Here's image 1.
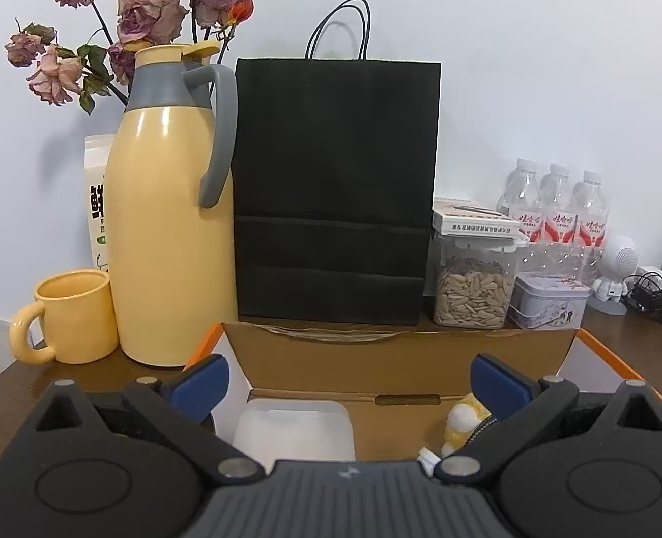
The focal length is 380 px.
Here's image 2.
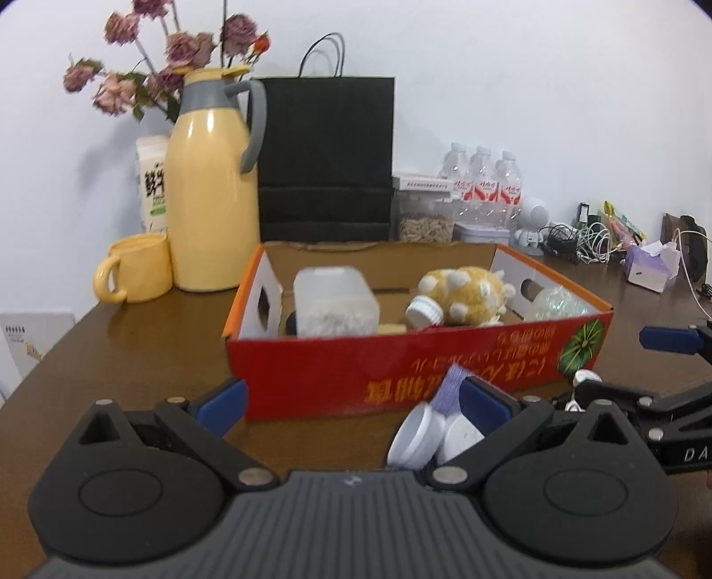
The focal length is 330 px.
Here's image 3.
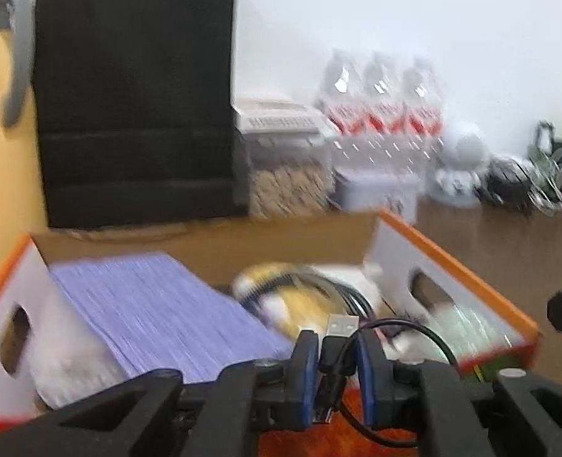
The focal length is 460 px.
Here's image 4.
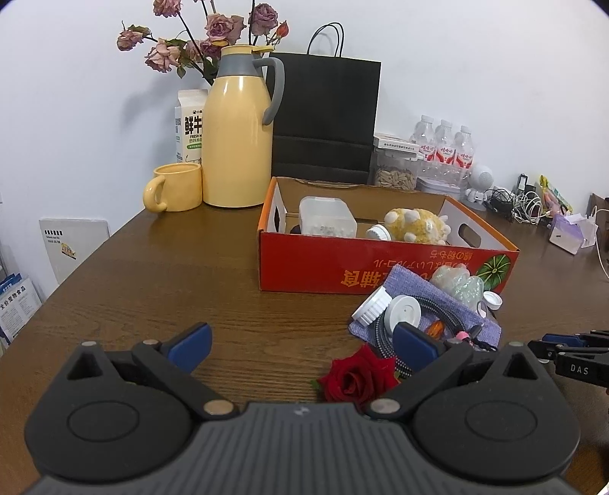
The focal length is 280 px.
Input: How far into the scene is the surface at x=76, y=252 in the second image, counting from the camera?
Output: About 0.61 meters
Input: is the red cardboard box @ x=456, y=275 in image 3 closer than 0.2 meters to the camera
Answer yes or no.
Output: No
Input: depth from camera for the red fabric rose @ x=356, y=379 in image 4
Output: About 0.17 meters
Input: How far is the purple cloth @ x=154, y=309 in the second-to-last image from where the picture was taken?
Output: About 0.27 meters
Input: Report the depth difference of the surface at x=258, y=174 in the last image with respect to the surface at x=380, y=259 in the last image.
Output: About 0.23 meters
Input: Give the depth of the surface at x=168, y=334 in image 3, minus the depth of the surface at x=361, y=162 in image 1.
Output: -0.19 meters
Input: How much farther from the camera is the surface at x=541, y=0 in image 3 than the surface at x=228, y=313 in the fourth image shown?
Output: 0.40 meters
